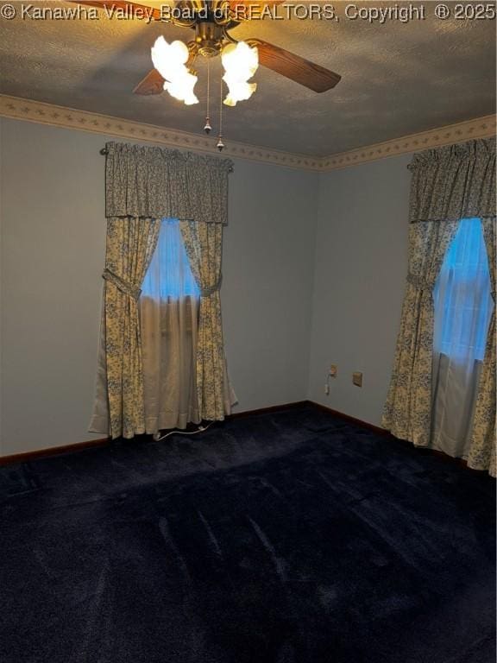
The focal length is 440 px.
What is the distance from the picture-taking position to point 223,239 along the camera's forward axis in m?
3.92

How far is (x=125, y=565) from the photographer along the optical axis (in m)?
2.21

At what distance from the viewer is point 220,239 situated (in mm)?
3836

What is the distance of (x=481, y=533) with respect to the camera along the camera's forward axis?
2541mm

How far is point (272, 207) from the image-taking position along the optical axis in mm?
4180

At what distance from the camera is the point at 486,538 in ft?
8.21

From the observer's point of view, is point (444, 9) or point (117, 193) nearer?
point (444, 9)

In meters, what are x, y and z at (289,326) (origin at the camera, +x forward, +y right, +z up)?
(4.48, 0.42, 0.05)

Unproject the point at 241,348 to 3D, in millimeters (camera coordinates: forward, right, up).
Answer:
(4180, -69, -159)

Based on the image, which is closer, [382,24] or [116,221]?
[382,24]

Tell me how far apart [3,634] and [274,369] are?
121 inches

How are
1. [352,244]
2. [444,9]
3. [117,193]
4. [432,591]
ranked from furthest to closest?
1. [352,244]
2. [117,193]
3. [432,591]
4. [444,9]

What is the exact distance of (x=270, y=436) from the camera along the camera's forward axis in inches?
153

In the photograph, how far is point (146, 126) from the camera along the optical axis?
134 inches

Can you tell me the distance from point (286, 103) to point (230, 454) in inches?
100

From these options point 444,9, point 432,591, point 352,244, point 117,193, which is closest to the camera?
point 444,9

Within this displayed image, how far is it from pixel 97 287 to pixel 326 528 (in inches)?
92.8

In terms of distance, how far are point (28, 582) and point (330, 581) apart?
56.3 inches

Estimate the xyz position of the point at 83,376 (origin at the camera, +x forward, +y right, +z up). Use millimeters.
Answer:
(3439, -1286, -353)

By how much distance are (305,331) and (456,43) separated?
9.67ft

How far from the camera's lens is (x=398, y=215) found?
146 inches

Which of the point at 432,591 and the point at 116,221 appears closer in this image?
the point at 432,591

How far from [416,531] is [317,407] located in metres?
2.09
